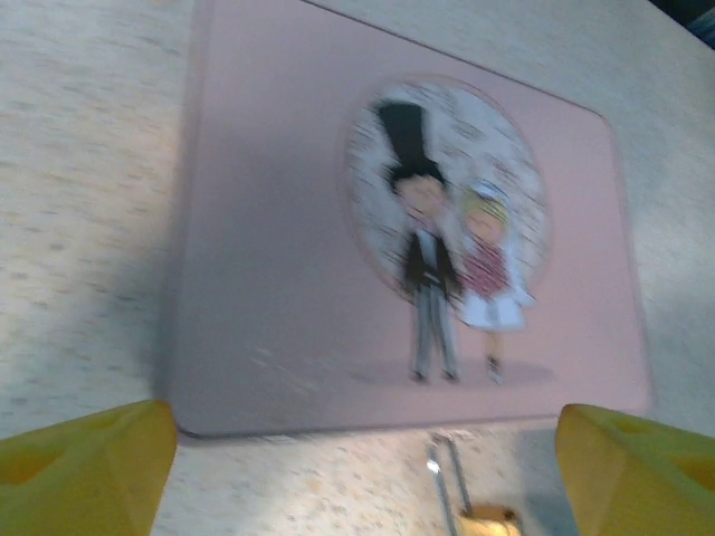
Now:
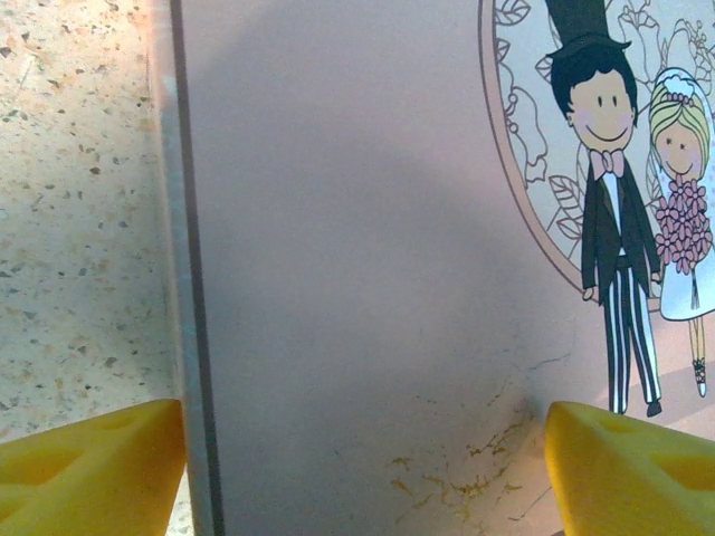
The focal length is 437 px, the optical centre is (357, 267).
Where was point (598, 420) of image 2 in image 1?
on the gripper
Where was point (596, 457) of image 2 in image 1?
on the gripper
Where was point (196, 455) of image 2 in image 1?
moved
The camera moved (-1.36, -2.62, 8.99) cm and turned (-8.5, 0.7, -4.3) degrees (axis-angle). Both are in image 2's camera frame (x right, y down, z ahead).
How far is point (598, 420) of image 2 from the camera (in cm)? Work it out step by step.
Match in image 1: it moves with the camera, so can't triangulate
Estimated depth ≈ 8.0 cm
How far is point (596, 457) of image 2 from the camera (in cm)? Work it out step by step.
Match in image 1: it moves with the camera, so can't triangulate
Estimated depth ≈ 7.4 cm
